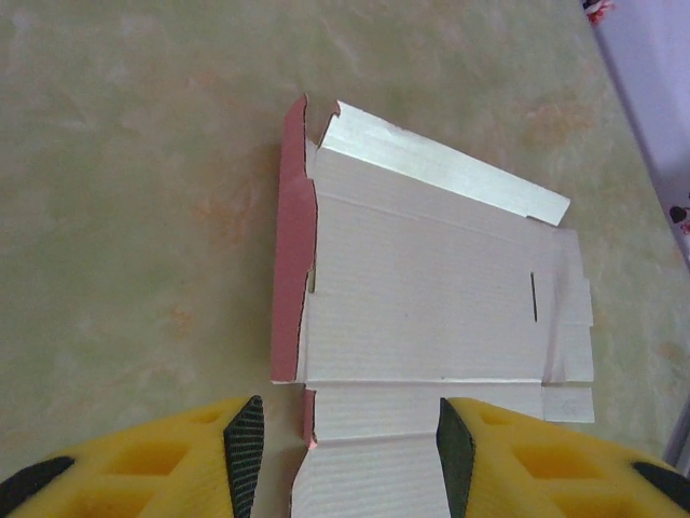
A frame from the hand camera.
Left/right offset of the paper box at (431, 291) with respect to the end effector? Tell me briefly.
5.0 cm to the right to line up with the paper box at (431, 291).

Does the hand's line of travel pass the salmon-pink strip at (291, 281) at a distance of 2.3 cm or less? Reply YES or NO.
NO

How far to go forward till I'm level with the paper box at (431, 291)? Tell me briefly.
15.5 cm along the approach axis.

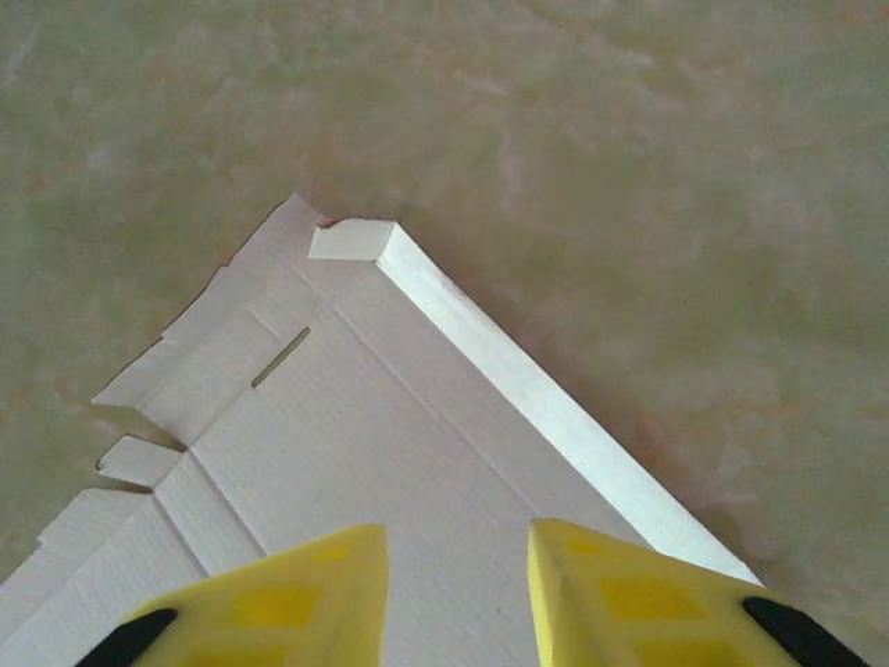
Left/right offset of the paper box at (347, 459) with respect to the end effector? Tell me briefly.
4.8 cm to the left to line up with the paper box at (347, 459).

How far to go forward till I'm level with the paper box at (347, 459)? Tell me briefly.
13.1 cm along the approach axis.

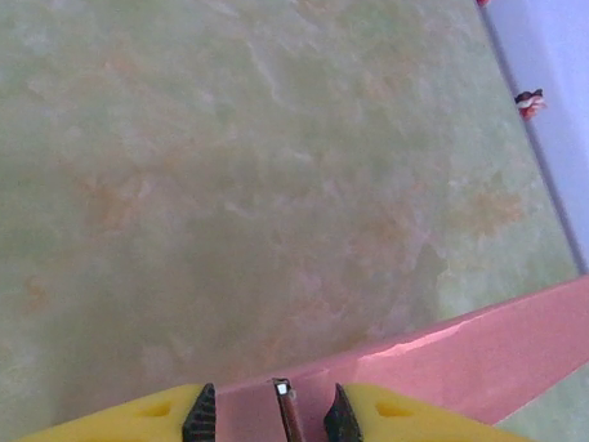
Left/right offset of the paper box at (473, 357) with respect to the end effector? Tell me briefly.
5.2 cm to the right to line up with the paper box at (473, 357).

How far to go forward till I'm level with the paper box at (473, 357)? Tell me briefly.
3.0 cm along the approach axis.

